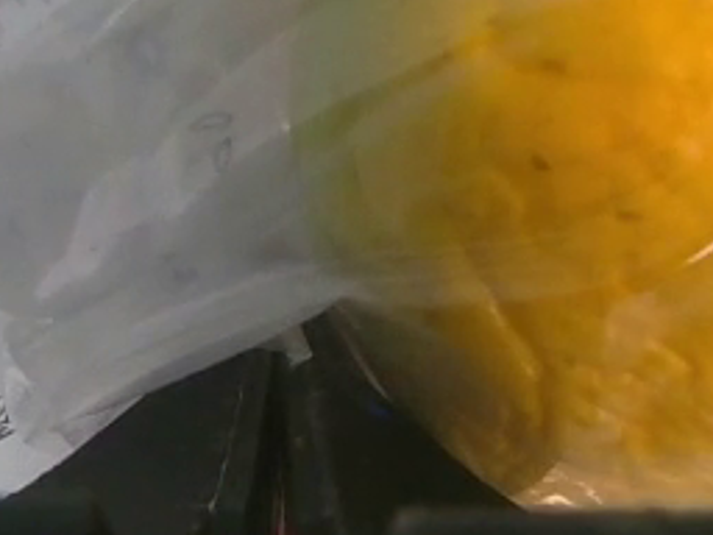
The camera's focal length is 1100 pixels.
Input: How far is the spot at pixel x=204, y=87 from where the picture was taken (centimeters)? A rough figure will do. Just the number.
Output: 12
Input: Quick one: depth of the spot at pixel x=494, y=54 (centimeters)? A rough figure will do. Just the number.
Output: 10
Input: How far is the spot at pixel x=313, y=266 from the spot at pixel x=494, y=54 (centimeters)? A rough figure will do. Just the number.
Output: 3
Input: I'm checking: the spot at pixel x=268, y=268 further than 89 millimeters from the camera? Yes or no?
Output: yes
